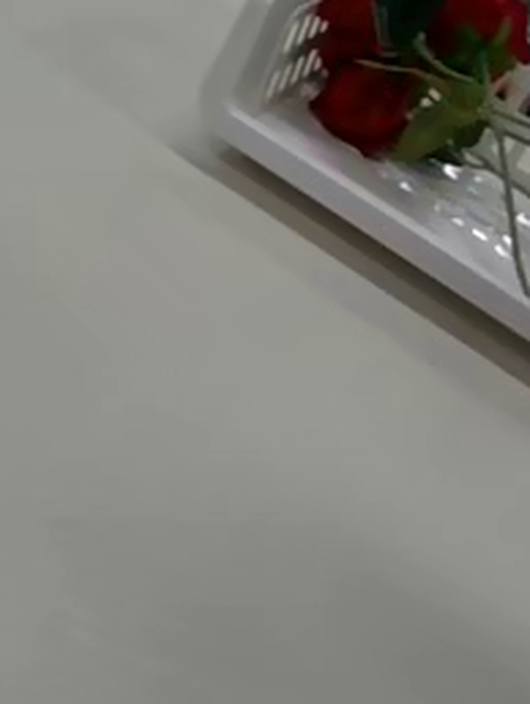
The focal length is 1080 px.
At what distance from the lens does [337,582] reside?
19.13 inches

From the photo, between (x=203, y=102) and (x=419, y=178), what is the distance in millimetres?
197

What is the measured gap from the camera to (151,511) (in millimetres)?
473

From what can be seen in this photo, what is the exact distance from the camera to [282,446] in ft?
1.771

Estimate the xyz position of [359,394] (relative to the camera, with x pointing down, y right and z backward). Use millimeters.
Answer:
(24, 53, -601)

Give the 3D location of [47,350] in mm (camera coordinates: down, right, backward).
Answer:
(0, -103, -521)

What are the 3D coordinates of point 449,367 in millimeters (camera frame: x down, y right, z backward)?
(10, 115, -661)

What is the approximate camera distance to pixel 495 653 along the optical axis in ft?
1.618

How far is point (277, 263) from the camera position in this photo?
2.178 ft

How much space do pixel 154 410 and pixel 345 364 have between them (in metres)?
0.140

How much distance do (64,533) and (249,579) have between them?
83mm

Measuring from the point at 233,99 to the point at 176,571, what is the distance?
0.363 meters

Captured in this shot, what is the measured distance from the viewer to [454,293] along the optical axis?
0.733m

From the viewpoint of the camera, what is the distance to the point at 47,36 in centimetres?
75.2

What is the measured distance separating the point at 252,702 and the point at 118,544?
86mm

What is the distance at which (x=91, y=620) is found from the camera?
1.370 ft

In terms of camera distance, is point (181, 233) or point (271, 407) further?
point (181, 233)

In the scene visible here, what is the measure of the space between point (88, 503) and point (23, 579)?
5.1cm

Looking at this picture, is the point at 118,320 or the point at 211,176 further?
the point at 211,176

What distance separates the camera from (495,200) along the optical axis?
33.64 inches
